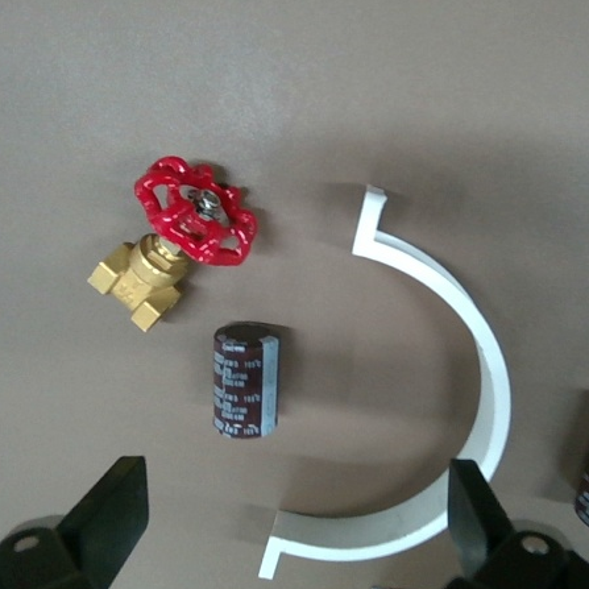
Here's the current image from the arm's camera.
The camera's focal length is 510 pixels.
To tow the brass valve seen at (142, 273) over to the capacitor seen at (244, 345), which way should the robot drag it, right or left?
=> Right
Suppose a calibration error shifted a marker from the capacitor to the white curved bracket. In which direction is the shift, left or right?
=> Right
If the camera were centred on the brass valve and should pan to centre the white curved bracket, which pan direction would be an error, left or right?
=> Left
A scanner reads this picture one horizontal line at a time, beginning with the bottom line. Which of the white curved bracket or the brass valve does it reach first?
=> The white curved bracket
